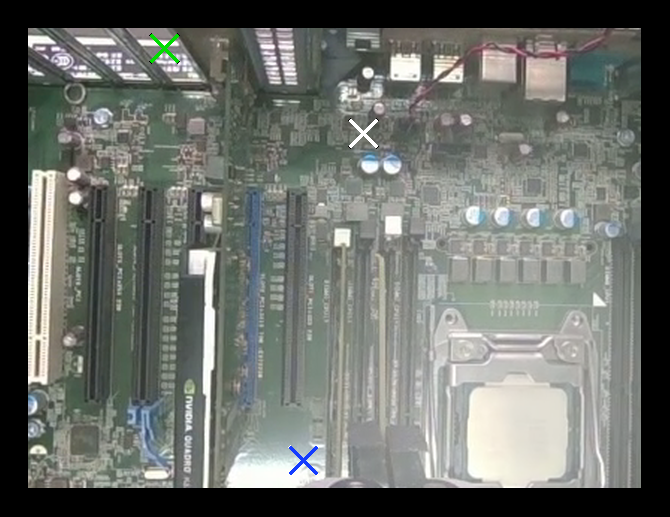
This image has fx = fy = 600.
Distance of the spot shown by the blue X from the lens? 25.8 cm
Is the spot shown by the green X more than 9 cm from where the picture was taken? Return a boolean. true
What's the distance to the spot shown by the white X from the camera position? 25.5 cm
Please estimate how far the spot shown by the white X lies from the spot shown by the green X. 9.1 cm
